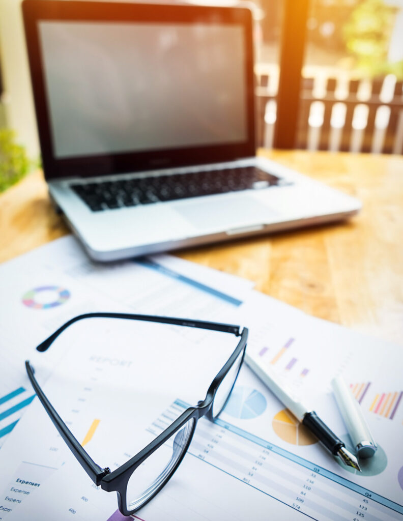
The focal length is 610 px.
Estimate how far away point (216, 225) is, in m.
0.57
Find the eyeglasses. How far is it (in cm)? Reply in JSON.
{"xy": [169, 440], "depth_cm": 34.2}
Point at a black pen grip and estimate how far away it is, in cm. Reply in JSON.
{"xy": [322, 432], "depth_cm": 36.3}
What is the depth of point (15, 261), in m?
0.55
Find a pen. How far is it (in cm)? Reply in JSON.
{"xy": [305, 415], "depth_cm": 37.3}
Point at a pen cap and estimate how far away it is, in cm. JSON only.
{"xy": [353, 418], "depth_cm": 37.2}
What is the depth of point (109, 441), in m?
0.36
